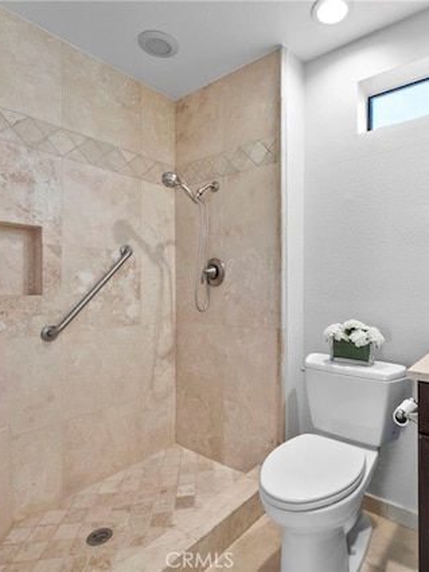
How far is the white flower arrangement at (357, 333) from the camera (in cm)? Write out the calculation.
Endpoints: (325, 328), (385, 341)
Physical size: about 27.6 cm
Size in the image = sqrt((385 - 325)^2 + (341 - 328)^2) = 61 px
Focal length: about 350 px
Depth = focal length * physical size / size in the image = 350 * 27.6 / 61 = 158.4 cm
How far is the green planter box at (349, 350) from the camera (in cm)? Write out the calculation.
Endpoints: (330, 349), (373, 355)
Physical size: about 19.7 cm
Size in the image = sqrt((373 - 330)^2 + (355 - 349)^2) = 43 px
Depth = focal length * physical size / size in the image = 350 * 19.7 / 43 = 160.3 cm
